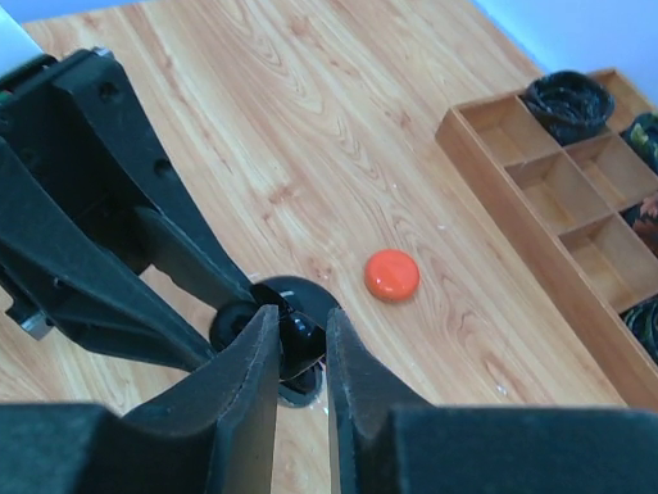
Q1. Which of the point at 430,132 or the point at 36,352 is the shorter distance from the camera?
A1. The point at 36,352.

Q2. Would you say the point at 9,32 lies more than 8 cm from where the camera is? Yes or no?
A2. Yes.

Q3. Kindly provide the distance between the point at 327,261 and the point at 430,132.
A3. 21.7 cm.

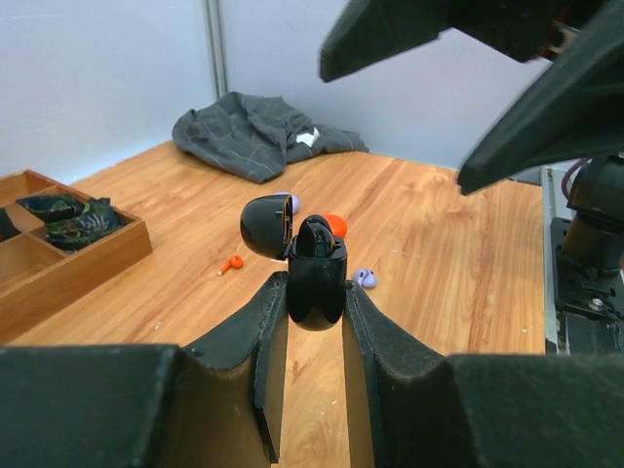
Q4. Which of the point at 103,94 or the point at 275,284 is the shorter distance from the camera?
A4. The point at 275,284.

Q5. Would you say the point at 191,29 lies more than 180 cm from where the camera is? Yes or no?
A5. No.

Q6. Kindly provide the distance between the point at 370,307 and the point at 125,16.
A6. 77.5 cm.

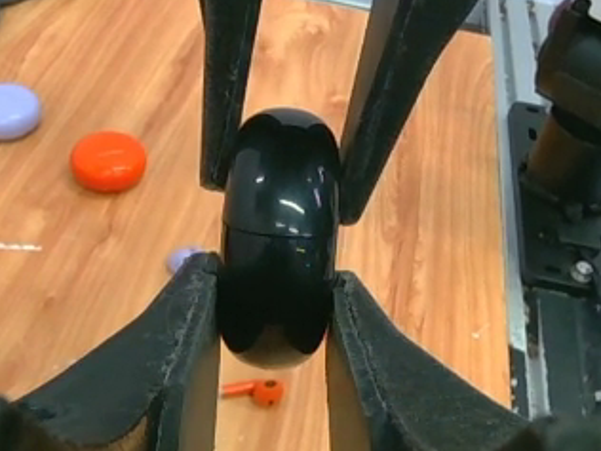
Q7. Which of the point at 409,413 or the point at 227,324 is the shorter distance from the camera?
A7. The point at 409,413.

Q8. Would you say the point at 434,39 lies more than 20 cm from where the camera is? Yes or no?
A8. No.

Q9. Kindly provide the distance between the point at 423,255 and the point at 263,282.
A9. 36.9 cm.

